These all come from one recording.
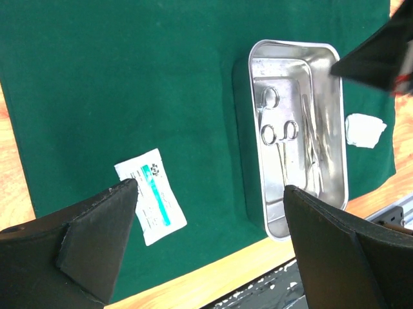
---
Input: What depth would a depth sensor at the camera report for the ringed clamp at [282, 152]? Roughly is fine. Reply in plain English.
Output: Relative to the camera, the ringed clamp at [282, 152] sits at a depth of 36 centimetres.
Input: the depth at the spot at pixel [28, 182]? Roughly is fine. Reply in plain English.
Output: Seen from the camera, the spot at pixel [28, 182] lies at a depth of 22 centimetres.
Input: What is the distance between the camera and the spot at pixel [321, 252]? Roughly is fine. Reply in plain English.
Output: The spot at pixel [321, 252] has a depth from the camera of 10 centimetres.
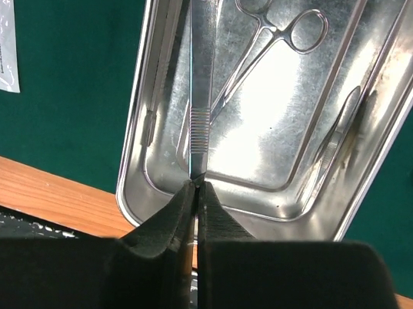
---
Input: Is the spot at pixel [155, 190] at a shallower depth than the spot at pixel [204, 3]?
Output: No
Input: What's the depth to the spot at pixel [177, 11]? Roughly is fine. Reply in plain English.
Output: The distance between the lens and the spot at pixel [177, 11] is 19 centimetres.
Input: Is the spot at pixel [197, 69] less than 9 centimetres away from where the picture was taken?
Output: No
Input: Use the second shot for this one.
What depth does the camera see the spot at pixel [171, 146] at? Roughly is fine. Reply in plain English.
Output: The spot at pixel [171, 146] has a depth from the camera of 23 centimetres.
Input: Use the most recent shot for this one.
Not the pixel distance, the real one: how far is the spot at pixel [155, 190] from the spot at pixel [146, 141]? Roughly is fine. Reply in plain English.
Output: Going straight from the spot at pixel [155, 190] to the spot at pixel [146, 141] covers 4 centimetres.
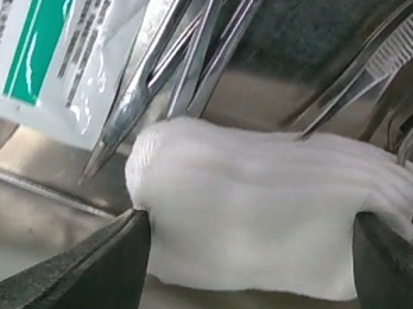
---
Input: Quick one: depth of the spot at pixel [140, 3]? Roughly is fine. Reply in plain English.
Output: The spot at pixel [140, 3] is at a depth of 13 centimetres.
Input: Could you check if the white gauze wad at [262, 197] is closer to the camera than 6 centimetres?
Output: No
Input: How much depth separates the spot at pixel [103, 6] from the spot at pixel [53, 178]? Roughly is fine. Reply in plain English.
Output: The front-to-back separation from the spot at pixel [103, 6] back to the spot at pixel [53, 178] is 3 centimetres.
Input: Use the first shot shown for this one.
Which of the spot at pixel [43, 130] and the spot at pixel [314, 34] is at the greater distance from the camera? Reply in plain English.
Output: As for the spot at pixel [43, 130] and the spot at pixel [314, 34], the farther away is the spot at pixel [314, 34].
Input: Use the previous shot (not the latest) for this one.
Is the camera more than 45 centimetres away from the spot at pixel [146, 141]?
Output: No
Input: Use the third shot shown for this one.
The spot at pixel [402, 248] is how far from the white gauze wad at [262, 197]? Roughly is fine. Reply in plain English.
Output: A straight line from the white gauze wad at [262, 197] to the spot at pixel [402, 248] would be 4 centimetres long.
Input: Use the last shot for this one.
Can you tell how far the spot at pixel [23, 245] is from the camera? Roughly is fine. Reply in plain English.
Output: Relative to the camera, the spot at pixel [23, 245] sits at a depth of 16 centimetres.
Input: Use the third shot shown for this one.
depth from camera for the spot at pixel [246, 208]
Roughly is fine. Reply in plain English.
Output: The depth of the spot at pixel [246, 208] is 14 centimetres.
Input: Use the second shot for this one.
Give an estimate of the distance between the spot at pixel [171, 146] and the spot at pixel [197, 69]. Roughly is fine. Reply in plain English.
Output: Taking depth into account, the spot at pixel [171, 146] and the spot at pixel [197, 69] are 11 centimetres apart.
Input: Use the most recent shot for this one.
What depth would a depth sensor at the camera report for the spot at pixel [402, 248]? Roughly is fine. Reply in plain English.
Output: From where the picture was taken, the spot at pixel [402, 248] is about 11 centimetres away.
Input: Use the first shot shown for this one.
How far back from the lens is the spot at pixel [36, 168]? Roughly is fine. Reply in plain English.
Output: The photo places the spot at pixel [36, 168] at a depth of 22 centimetres.
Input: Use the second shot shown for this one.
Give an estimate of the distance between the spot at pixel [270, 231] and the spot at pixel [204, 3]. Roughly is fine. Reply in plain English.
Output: In the real scene, the spot at pixel [270, 231] and the spot at pixel [204, 3] are separated by 18 centimetres, point to point.
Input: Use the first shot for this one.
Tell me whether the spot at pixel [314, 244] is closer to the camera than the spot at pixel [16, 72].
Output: Yes
